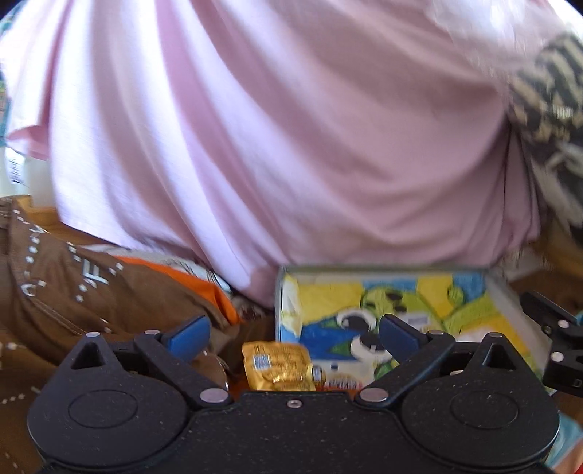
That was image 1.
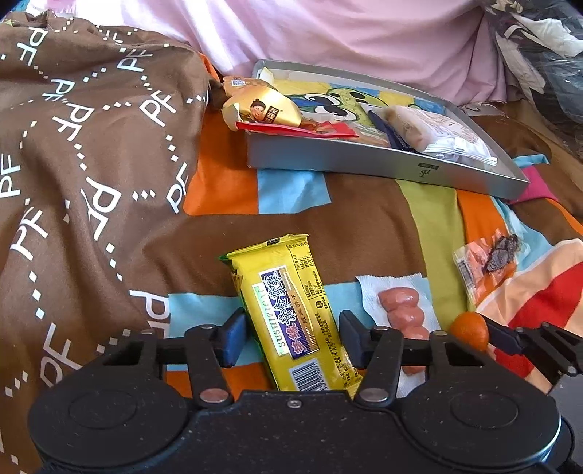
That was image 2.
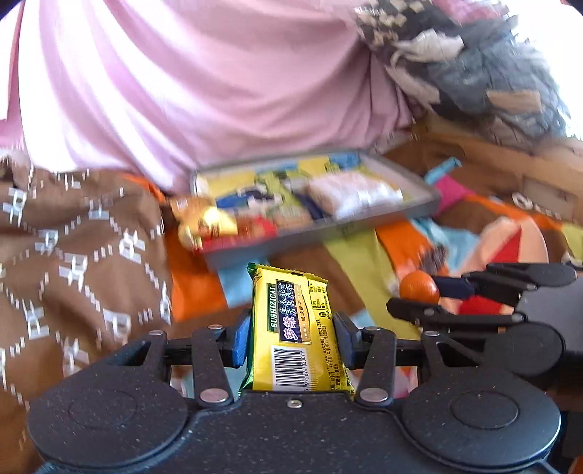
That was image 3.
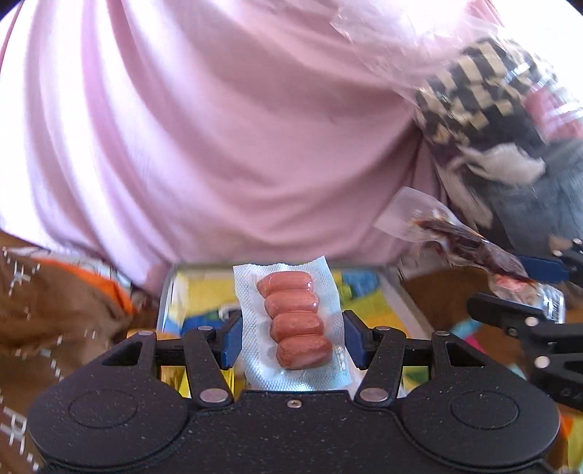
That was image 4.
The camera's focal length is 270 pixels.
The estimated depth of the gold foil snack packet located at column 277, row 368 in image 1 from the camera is 0.212 metres.
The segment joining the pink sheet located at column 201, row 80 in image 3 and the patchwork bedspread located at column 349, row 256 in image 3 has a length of 0.398 metres.
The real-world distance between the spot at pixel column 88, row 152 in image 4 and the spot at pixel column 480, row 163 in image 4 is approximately 0.538 metres.
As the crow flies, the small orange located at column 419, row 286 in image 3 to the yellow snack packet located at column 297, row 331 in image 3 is 0.116 metres.
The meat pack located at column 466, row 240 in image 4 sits 0.145 metres from the camera.
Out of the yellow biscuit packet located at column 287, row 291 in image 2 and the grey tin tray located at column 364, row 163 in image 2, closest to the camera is the yellow biscuit packet.
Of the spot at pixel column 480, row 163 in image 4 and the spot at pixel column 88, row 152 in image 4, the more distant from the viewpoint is the spot at pixel column 480, row 163 in image 4.
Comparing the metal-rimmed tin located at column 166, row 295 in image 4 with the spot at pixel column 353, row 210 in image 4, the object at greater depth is the spot at pixel column 353, row 210 in image 4.
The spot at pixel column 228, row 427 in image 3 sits 0.049 metres from the camera.
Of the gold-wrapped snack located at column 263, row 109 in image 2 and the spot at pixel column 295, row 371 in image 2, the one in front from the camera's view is the spot at pixel column 295, row 371 in image 2.
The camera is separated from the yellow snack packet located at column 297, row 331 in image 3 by 0.130 metres.
